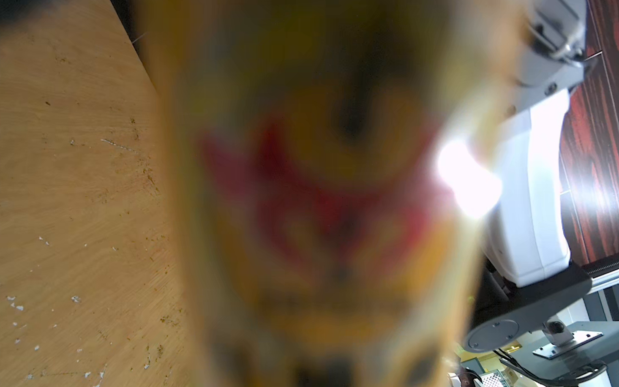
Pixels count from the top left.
Guess how far the spot at column 86, row 286 is from the lens. Roughly is fine. Write numbers in words. -> twelve inches
What depth would a depth sensor at the camera report for the spot at column 461, row 364? Roughly is fine. Write numbers in words. -> three inches
What distance separates the spot at column 23, row 168 from the camera? Roughly is fine. Write numbers in words. -> twelve inches
distance the spot at column 86, row 286 and the spot at column 23, row 168
Roughly is fine. Write numbers in words. -> five inches
